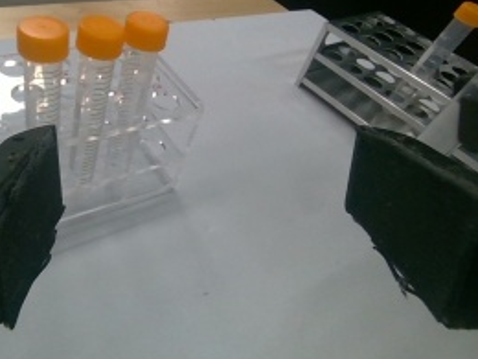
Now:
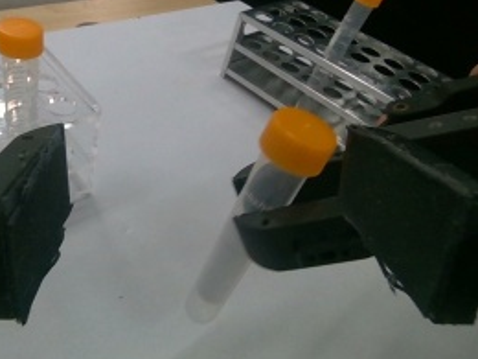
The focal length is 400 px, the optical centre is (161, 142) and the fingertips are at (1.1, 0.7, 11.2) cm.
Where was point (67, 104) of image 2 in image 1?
[168, 98]
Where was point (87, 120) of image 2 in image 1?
[187, 116]
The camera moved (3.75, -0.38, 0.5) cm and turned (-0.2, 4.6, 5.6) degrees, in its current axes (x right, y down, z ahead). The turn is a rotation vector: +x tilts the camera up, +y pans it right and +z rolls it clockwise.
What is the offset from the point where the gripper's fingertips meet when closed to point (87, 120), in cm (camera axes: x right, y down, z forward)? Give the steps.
In image 1: (187, 116)
Lens distortion: small
Without the rotation = (187, 116) rotated by (0.2, -4.6, -5.6) degrees = (152, 114)
Shift in x = 152 - 87 = 65 px
Pixels from centre = 152 - 161 = -9 px
Depth = (focal length * move right - pixels from centre * move ahead) / shift = (400 * 3.75 - (-9) * 0.5) / 65 = (1500 - (-4.5)) / 65 = 1504.5 / 65 = 23.1 cm
Right of the camera = (x - centre x) * depth / focal length = (87 - 161) * 23.1 / 400 = -4.3 cm
Down from the camera = (y - centre y) * depth / focal length = (120 - 142) * 23.1 / 400 = -1.3 cm
From the fingertips = (right, down, depth) - fingertips = (-4.3, -1.3, 23.1) - (1.1, 0.7, 11.2) = (-5.4, -2.0, 11.9) cm
Would closing now pinch that exact spot? no
